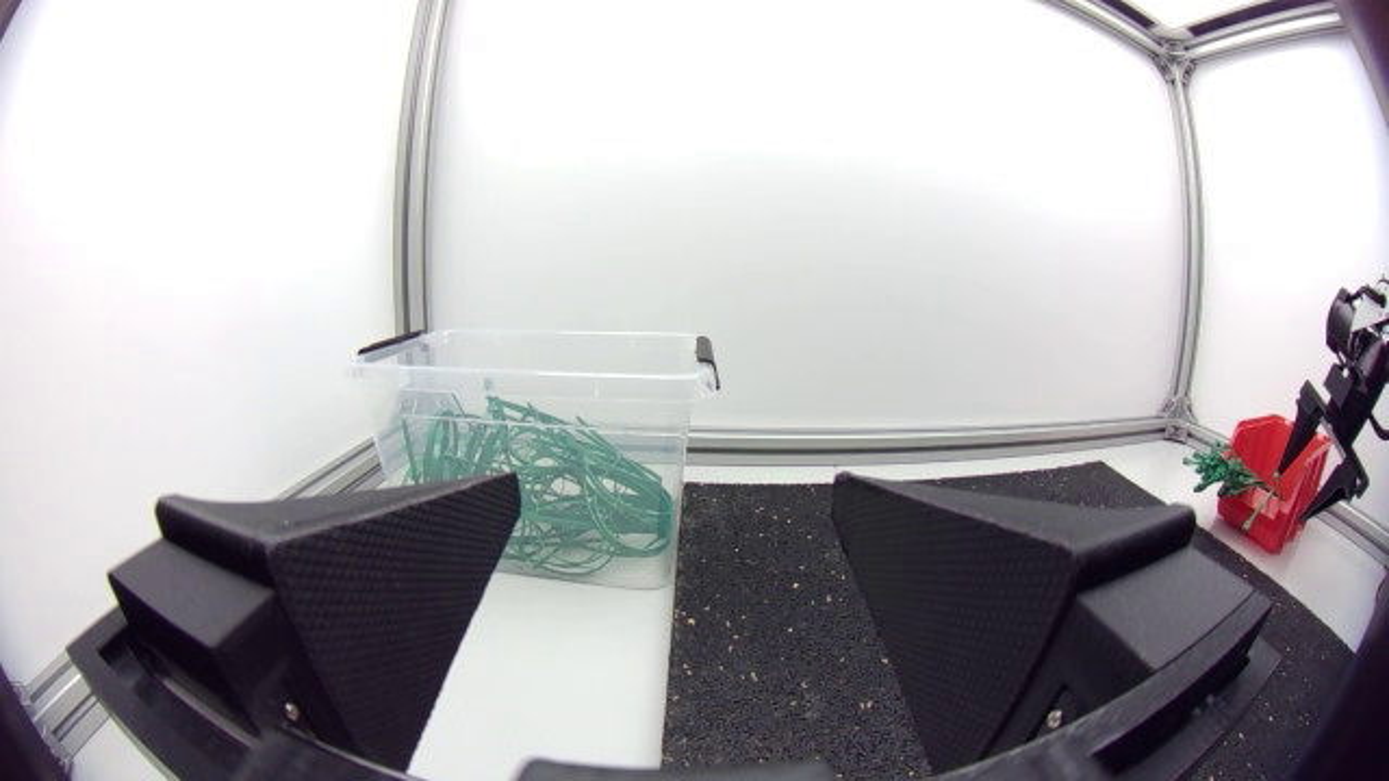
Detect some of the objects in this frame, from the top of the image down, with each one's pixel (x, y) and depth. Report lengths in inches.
- clear plastic bin: [593, 428], 12.3 in
- green cable: [587, 504], 13.0 in
- black speckled mat: [778, 654], 10.4 in

